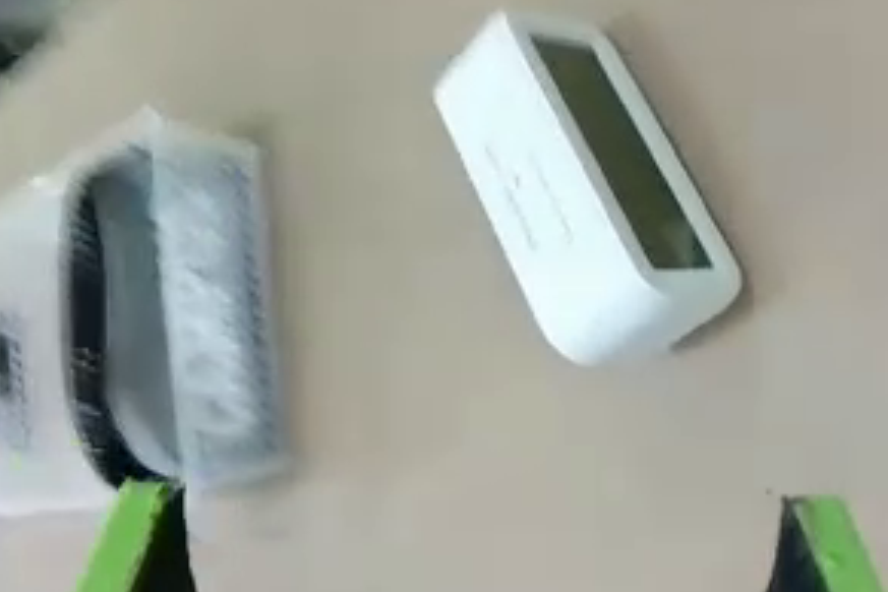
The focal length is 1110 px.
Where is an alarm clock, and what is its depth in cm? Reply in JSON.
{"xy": [617, 257], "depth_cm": 39.0}
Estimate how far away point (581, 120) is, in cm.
42.0
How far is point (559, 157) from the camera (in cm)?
41.0
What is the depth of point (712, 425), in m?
0.435
